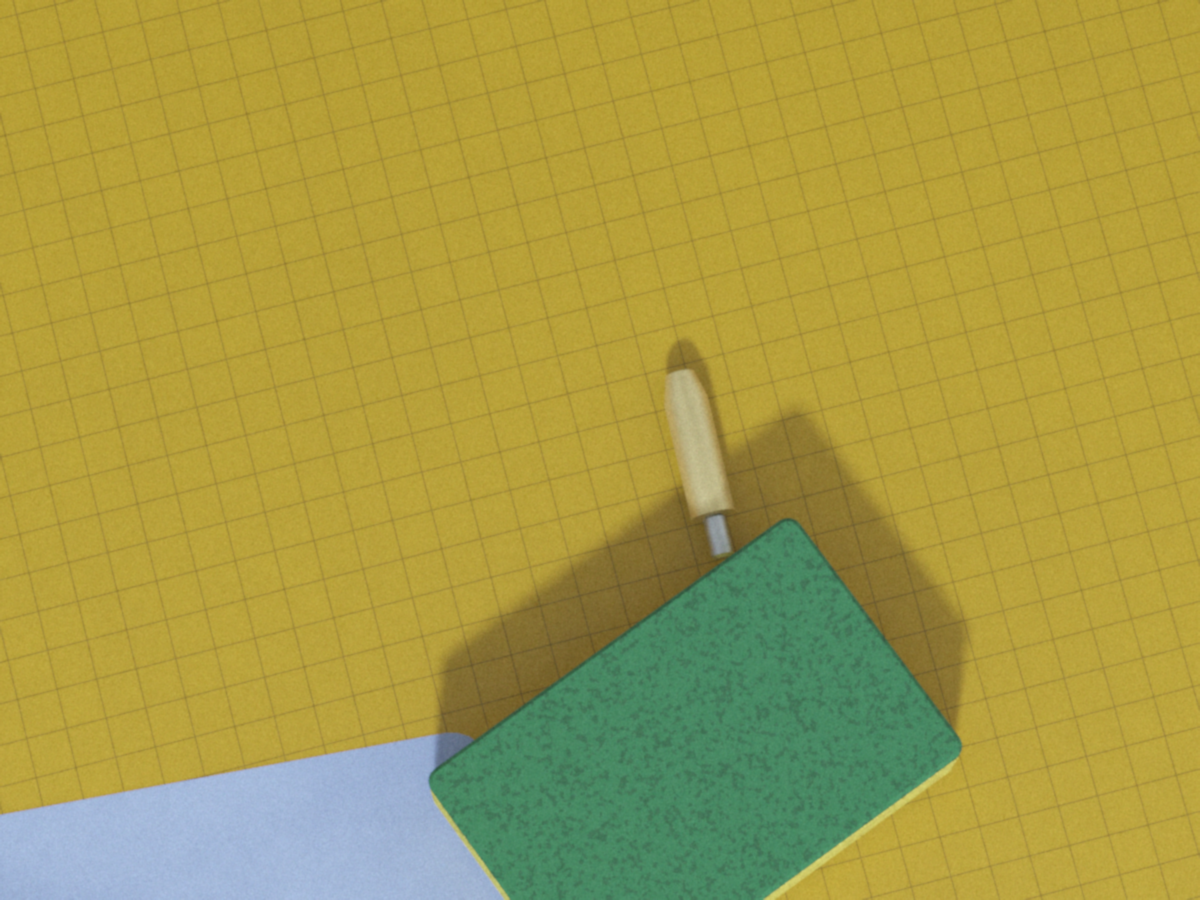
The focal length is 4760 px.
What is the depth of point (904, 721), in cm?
113.9
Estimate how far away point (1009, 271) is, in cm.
119.3
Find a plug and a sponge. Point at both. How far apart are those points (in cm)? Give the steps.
Plug: at (699, 458), depth ≈ 117.3 cm
Sponge: at (704, 745), depth ≈ 113.8 cm
Offset in the image plane ≈ 6.9 cm
Depth offset = 117.3 − 113.8 = 3.5 cm
Straight-line distance = √(offset in the image plane² + depth offset²) = √(6.9² + 3.5²) = 7.7 cm
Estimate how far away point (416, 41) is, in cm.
120.5
